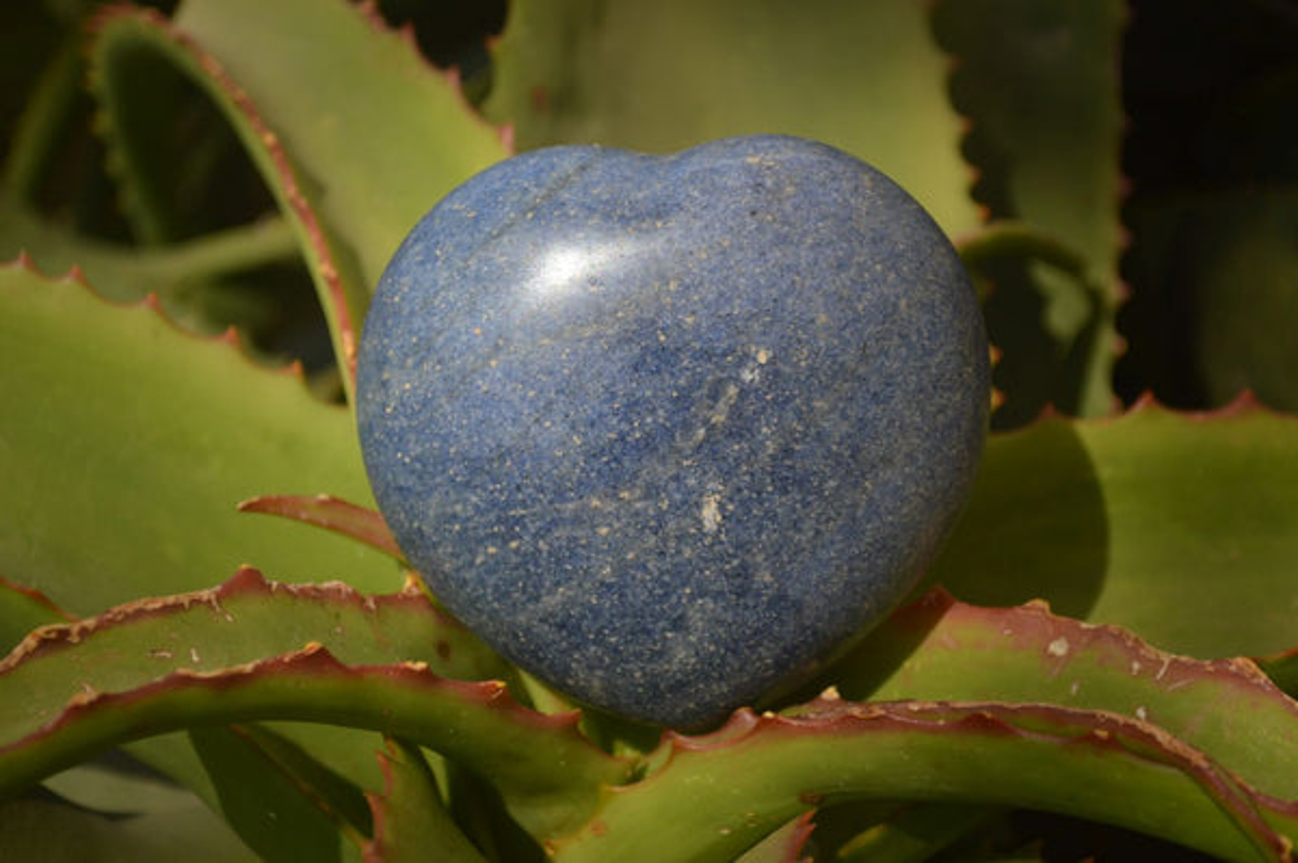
The photo places the polished blue stone at (x=673, y=414) at a depth of 304 millimeters.
When point (x=301, y=113) and point (x=505, y=437) are compared by camera distance, the farther is point (x=301, y=113).
The camera is separated from point (x=643, y=448) by 304 millimeters.
The direct distance between the polished blue stone at (x=673, y=414) and point (x=505, y=437) works out to 25 millimeters.
The straight-line distance between point (x=643, y=448) and point (x=505, y=420) is 21 millimeters.
Point (x=505, y=420) lies at roughly 307 millimeters from the camera.
